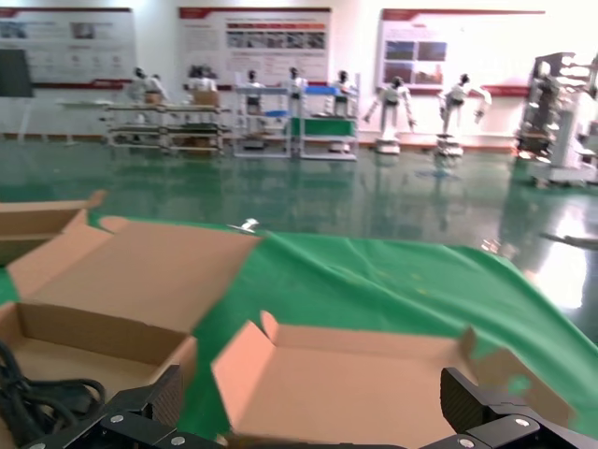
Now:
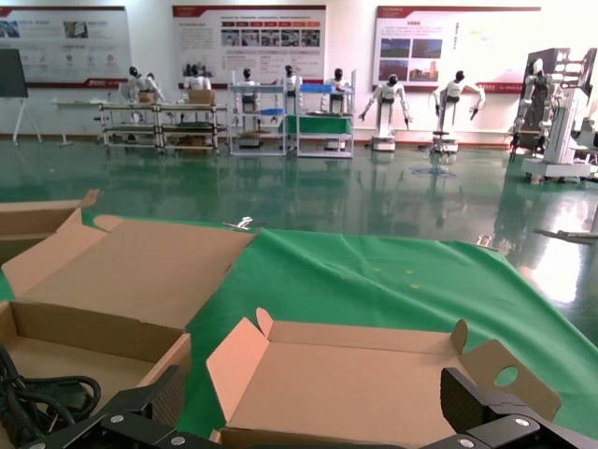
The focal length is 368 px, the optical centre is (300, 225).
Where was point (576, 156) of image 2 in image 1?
[582, 160]
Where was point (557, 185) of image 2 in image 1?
[563, 189]
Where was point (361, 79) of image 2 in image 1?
[365, 81]
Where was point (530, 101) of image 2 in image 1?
[536, 105]
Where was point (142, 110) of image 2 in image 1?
[147, 111]
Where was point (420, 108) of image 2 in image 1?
[425, 111]
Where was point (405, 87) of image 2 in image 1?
[410, 90]
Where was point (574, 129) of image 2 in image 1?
[580, 133]
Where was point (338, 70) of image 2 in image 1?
[343, 72]
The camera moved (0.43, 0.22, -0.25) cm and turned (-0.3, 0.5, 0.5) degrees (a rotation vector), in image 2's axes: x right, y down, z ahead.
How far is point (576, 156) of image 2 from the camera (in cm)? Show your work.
Same point in image 1: (582, 160)
Lens distortion: small
Corrected for the turn = (582, 160) rotated by (0.3, -0.5, -0.5) degrees = (577, 156)
Shift in x = 577 - 576 = 1 px, too small to triangulate
Depth ≈ 424.6 cm
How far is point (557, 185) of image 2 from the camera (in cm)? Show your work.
Same point in image 1: (563, 189)
Lens distortion: small
Corrected for the turn = (563, 189) rotated by (0.3, -0.5, -0.5) degrees = (558, 185)
Shift in x = 558 - 557 = 1 px, too small to triangulate
Depth ≈ 422.3 cm
